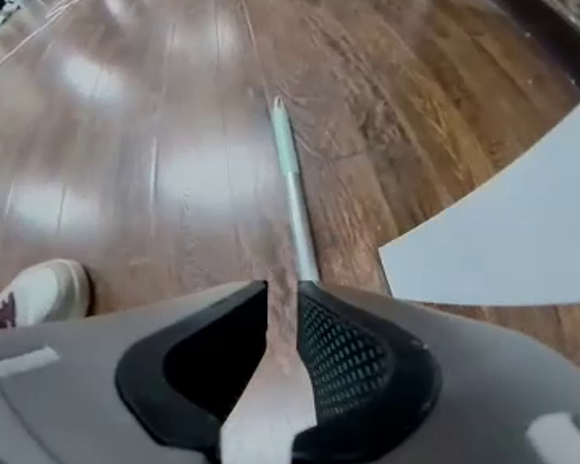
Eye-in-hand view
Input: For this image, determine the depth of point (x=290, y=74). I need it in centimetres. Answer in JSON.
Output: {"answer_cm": 31.7}
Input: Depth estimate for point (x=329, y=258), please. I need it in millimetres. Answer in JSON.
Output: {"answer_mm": 255}
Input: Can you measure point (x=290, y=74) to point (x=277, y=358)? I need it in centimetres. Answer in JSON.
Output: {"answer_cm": 37.0}
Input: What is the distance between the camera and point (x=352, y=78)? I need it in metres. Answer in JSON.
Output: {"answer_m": 0.307}
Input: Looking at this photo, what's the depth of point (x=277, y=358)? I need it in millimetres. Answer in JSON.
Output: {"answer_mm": 238}
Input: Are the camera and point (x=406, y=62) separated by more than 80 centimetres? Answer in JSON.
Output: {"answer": false}
